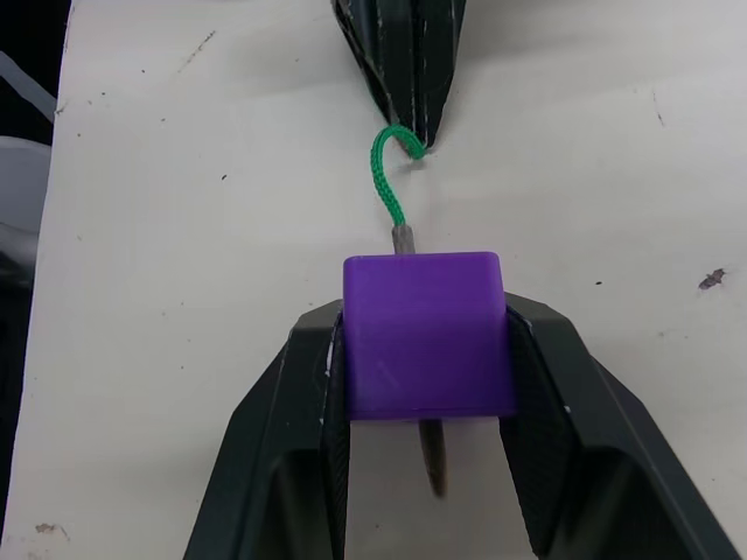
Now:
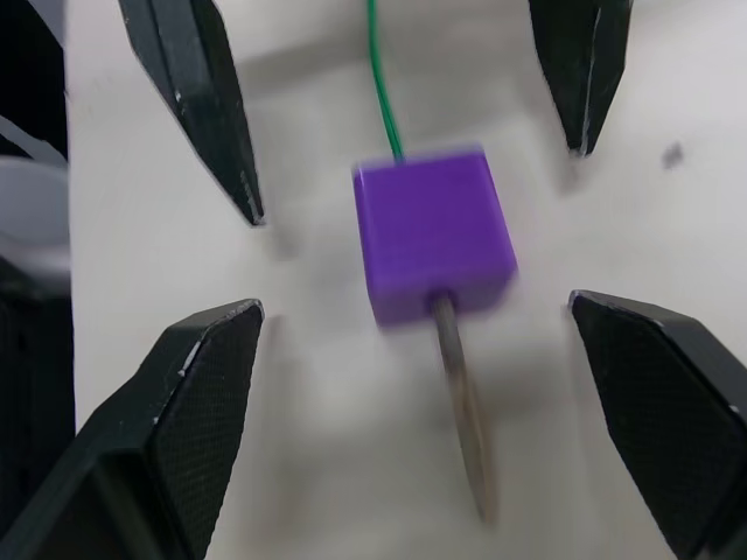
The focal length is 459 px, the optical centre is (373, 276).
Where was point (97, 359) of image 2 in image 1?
[42, 420]
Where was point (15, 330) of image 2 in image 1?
[0, 315]
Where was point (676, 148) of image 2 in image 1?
[718, 271]
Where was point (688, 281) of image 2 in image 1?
[712, 436]
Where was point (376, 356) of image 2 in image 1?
hidden
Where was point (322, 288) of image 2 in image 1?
hidden
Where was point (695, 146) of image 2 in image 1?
[740, 271]
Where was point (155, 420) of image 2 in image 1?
on the gripper
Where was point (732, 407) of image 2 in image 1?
on the gripper
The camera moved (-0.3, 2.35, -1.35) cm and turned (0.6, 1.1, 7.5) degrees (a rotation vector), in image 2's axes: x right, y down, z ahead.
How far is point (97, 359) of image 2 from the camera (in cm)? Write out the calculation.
Match in image 1: (42, 420)
Lens distortion: small
Corrected for the turn = (42, 420) rotated by (-0.6, -1.1, -7.5) degrees = (50, 471)
Disparity in y = 471 − 359 = 112 px
Pixels from centre = 471 − 276 = 195 px
Depth = (focal length × move down − pixels from centre × move ahead) ÷ disparity = (459 × 2.35 − 195 × (-1.35)) ÷ 112 = (1078.65 − (-263.25)) ÷ 112 = 1341.9 ÷ 112 = 12.0 cm
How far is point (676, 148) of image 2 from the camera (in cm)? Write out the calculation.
Match in image 1: (718, 271)
Lens distortion: small
Corrected for the turn = (718, 271) rotated by (-0.6, -1.1, -7.5) degrees = (701, 232)
Disparity in y = 232 − 148 = 84 px
Pixels from centre = 232 − 276 = -44 px
Depth = (focal length × move down − pixels from centre × move ahead) ÷ disparity = (459 × 2.35 − (-44) × (-1.35)) ÷ 84 = (1078.65 − 59.4) ÷ 84 = 1019.25 ÷ 84 = 12.1 cm
